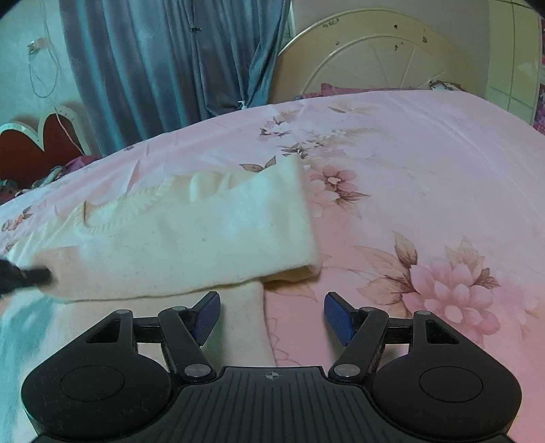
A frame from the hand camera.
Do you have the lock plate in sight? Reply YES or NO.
NO.
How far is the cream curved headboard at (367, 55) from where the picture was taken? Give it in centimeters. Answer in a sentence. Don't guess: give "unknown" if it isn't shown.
Seen from the camera, the cream curved headboard at (367, 55) lies at a depth of 125.0 centimeters.
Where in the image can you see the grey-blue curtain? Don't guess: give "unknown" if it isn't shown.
(163, 58)
